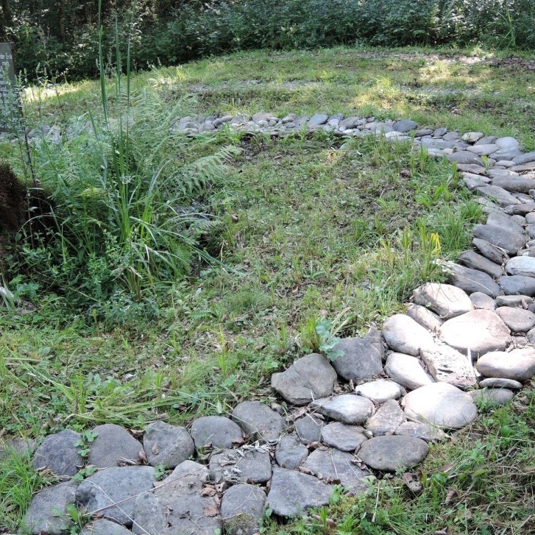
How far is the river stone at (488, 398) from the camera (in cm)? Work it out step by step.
Edges: (469, 394), (514, 394)
Real size ≈ 19.3 cm
Apparent size = 514 − 469 = 45 px
Focal length ≈ 590 px
Distance from the camera = focal length × real size / apparent size = 590 × 19.3 / 45 = 253.0 cm
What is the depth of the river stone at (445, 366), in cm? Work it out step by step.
Edges: (419, 351), (477, 380)
Real size ≈ 31.1 cm
Apparent size = √((477 − 419)² + (380 − 351)²) = 65 px
Distance from the camera = focal length × real size / apparent size = 590 × 31.1 / 65 = 282.3 cm
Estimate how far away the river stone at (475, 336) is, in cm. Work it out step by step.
Edges: (438, 334), (510, 334)
Real size ≈ 36.9 cm
Apparent size = 510 − 438 = 72 px
Distance from the camera = focal length × real size / apparent size = 590 × 36.9 / 72 = 302.4 cm
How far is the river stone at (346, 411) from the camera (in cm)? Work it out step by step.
Edges: (314, 401), (371, 415)
Real size ≈ 26.1 cm
Apparent size = √((371 − 314)² + (415 − 401)²) = 59 px
Distance from the camera = focal length × real size / apparent size = 590 × 26.1 / 59 = 261.0 cm
